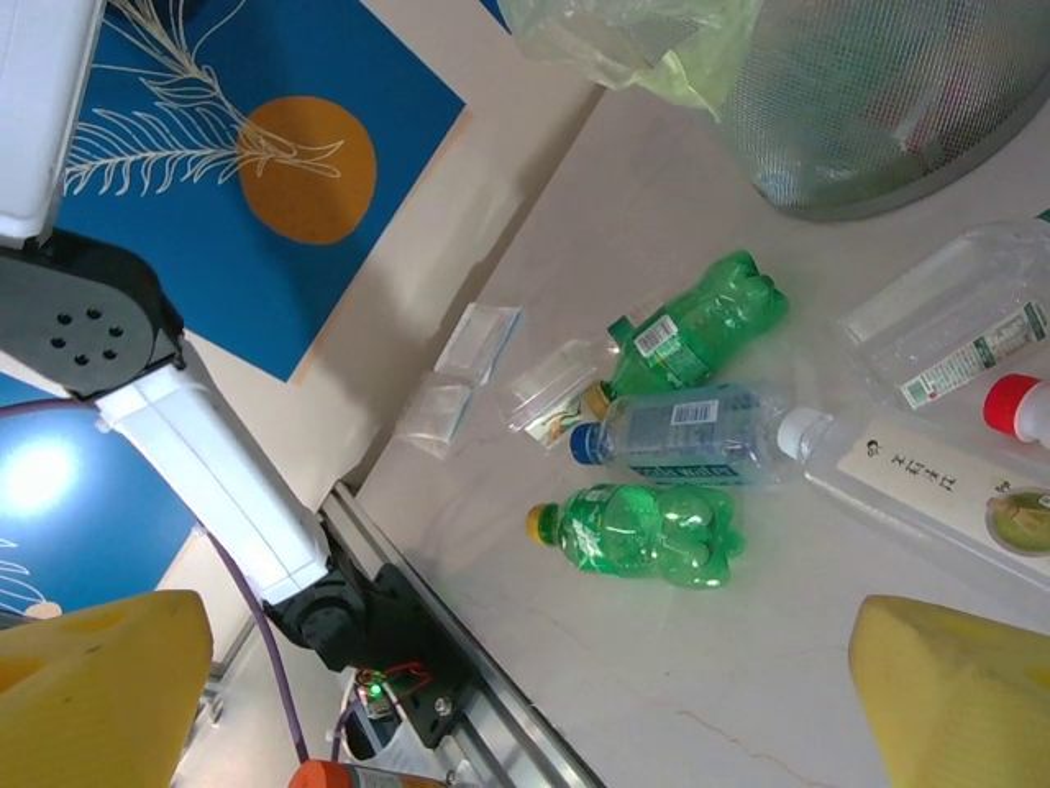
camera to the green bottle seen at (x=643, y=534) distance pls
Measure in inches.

around 15.4 in

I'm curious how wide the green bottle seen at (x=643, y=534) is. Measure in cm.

around 5.7 cm

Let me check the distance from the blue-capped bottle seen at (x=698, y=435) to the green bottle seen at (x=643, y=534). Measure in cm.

around 6.9 cm

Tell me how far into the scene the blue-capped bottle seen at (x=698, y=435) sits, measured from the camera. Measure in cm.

around 39.7 cm

